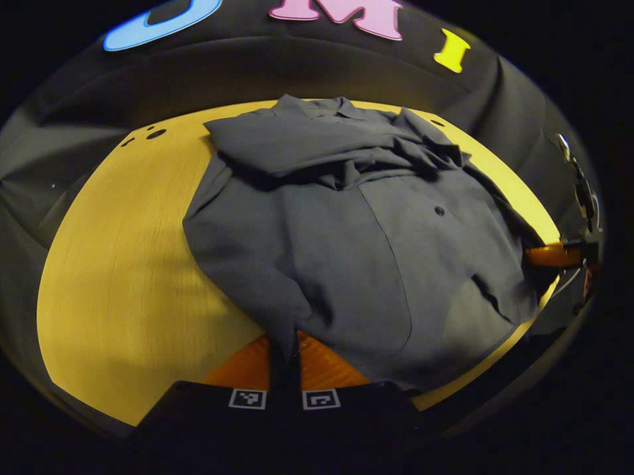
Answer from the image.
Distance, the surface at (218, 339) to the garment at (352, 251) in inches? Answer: 5.2 inches
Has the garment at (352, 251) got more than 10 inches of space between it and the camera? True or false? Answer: false
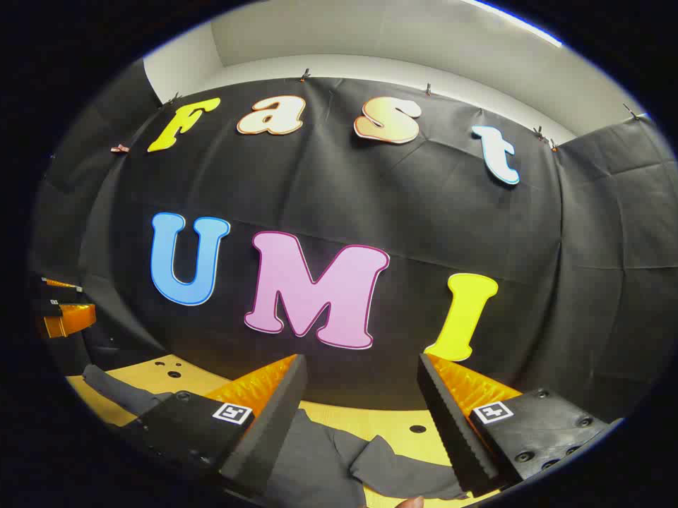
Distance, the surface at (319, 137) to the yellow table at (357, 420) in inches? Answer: 39.3 inches
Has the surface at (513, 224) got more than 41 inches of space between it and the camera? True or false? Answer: false
